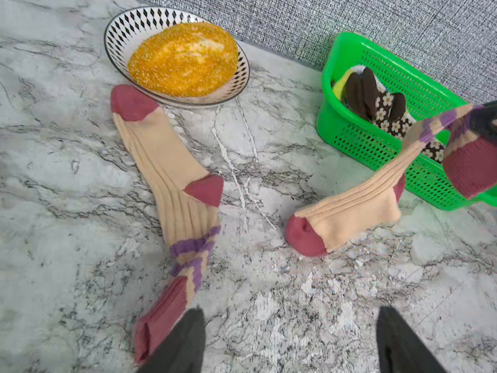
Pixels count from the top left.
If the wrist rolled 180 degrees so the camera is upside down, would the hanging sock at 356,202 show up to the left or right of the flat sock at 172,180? left
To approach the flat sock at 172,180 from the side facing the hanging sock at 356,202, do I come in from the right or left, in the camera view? right
